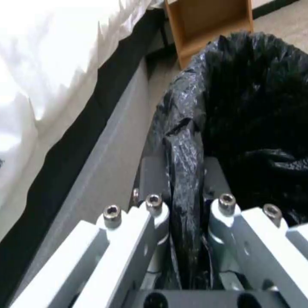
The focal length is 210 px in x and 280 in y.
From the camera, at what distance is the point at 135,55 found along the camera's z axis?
86.4 centimetres

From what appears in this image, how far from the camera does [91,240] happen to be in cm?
7.7

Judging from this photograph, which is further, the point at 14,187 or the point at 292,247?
the point at 14,187

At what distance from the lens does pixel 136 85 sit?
816 mm

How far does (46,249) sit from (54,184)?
9.1 centimetres

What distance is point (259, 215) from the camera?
0.080 m

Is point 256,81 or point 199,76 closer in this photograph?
point 199,76

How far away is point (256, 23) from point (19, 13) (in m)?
1.282

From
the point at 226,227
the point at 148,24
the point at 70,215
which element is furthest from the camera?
the point at 148,24

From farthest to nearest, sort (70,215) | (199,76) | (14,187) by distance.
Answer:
(70,215), (14,187), (199,76)

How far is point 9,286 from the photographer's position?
1.062 feet

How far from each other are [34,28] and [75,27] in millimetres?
103

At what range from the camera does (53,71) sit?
0.370 meters

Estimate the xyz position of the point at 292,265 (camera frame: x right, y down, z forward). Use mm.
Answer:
(41, 25, 61)

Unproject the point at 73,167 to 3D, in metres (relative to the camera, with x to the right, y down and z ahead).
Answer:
(-0.182, 0.023, 0.475)

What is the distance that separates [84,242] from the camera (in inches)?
3.00

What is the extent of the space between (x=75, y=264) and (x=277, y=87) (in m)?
0.179

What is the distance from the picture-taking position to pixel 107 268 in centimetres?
6.6

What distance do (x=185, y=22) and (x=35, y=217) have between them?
49.93 inches

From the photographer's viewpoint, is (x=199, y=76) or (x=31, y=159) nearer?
(x=199, y=76)

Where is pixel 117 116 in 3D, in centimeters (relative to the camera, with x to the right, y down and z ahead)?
(-11.3, -8.8, 65.7)

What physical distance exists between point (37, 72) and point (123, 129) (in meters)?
0.334

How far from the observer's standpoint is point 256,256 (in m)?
0.073
